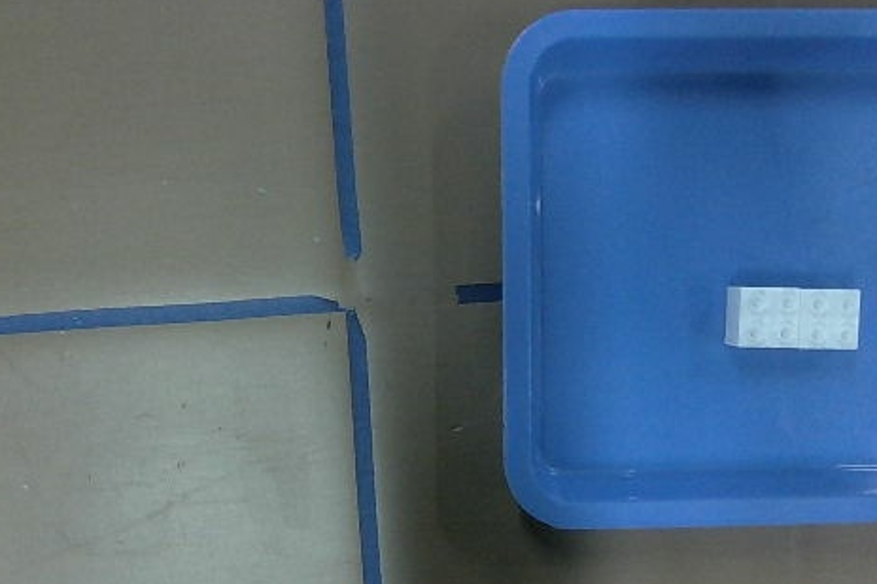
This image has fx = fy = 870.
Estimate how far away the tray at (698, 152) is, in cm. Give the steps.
Physical size ≈ 26.4 cm
Opposite edges: (755, 10), (755, 522)
Size in pixels = 522 − 10 = 512 px
Distance = focal length × physical size / size in pixels = 870 × 26.4 / 512 = 44.9 cm
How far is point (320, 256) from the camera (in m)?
0.48
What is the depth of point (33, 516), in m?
0.48
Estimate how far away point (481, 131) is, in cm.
47.5
